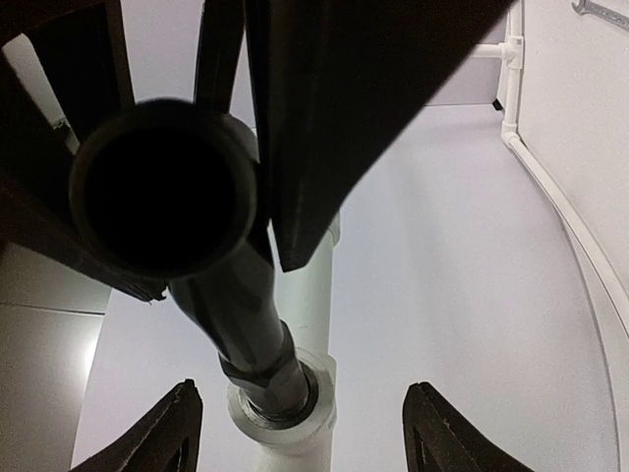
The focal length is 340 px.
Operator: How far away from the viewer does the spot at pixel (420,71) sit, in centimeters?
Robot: Approximately 3.1 cm.
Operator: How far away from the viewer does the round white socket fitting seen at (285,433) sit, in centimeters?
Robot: Approximately 9.8 cm.
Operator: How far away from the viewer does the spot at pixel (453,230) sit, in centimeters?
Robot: Approximately 55.3 cm.
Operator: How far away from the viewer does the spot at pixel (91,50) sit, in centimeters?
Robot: Approximately 5.2 cm.
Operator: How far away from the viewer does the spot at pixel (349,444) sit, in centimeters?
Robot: Approximately 39.3 cm.
